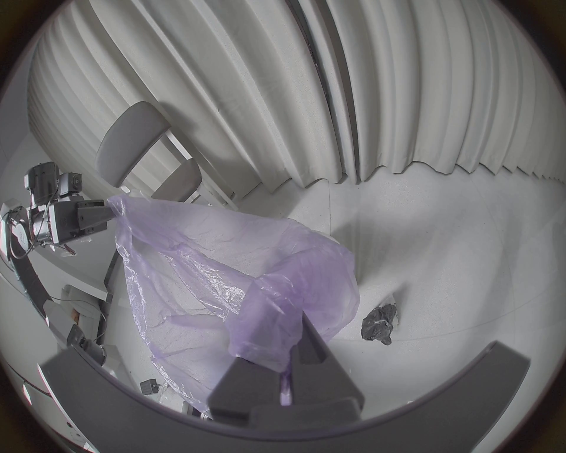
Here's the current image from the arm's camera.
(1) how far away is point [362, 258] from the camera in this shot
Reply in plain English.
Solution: Approximately 521 mm.
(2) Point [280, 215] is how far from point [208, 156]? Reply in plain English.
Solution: Roughly 498 mm.
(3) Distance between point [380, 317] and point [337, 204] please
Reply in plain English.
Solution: Estimated: 507 mm.
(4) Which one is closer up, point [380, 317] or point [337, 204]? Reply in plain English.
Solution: Point [380, 317], I think.
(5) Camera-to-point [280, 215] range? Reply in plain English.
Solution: Approximately 791 mm.
